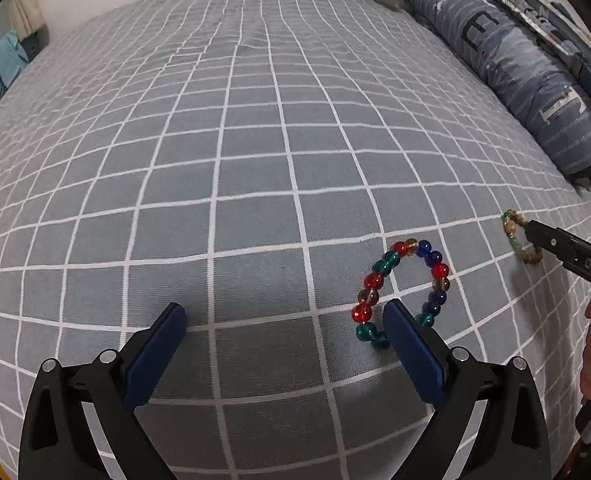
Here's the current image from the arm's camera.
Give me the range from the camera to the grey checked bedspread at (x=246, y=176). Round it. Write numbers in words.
Fifteen centimetres
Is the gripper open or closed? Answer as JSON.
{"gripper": "open"}
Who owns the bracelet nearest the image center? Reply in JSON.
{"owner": null, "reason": "can't tell from the photo"}
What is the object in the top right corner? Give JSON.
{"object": "dark blue-grey fabric item with pale lettering"}
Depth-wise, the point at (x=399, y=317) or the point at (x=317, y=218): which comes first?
The point at (x=399, y=317)
